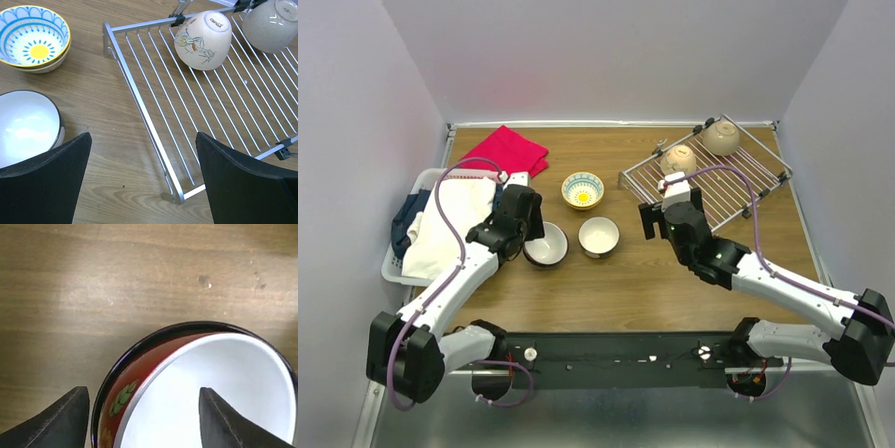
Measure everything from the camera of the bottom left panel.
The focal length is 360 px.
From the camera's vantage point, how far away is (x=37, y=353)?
0.26 metres

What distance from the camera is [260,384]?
207mm

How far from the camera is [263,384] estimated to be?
0.675ft

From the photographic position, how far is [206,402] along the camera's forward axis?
0.418 feet

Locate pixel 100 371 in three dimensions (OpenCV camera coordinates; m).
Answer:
(-0.035, 0.025, 0.261)

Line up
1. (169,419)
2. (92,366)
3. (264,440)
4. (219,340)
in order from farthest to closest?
(92,366), (169,419), (219,340), (264,440)

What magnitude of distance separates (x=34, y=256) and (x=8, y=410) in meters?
0.11

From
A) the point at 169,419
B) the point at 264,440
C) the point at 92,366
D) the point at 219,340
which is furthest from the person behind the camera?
the point at 92,366

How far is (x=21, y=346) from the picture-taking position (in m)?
0.26

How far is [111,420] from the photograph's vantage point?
16.4cm

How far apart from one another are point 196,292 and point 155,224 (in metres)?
0.06

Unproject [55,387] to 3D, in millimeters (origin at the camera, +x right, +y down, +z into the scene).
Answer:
(-67, 37, 260)

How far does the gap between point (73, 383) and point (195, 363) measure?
9.1cm

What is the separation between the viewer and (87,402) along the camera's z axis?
5.73 inches

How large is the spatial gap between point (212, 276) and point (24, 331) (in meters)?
0.14

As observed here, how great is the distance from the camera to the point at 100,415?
186 mm

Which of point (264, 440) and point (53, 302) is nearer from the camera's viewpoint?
point (264, 440)

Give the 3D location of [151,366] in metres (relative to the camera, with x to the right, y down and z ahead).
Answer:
(0.001, 0.014, 0.163)

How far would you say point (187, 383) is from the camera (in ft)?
0.78

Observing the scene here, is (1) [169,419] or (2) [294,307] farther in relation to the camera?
(2) [294,307]

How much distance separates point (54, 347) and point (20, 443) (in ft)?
0.57

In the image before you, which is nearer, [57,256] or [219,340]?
[219,340]

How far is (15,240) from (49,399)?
11.5cm
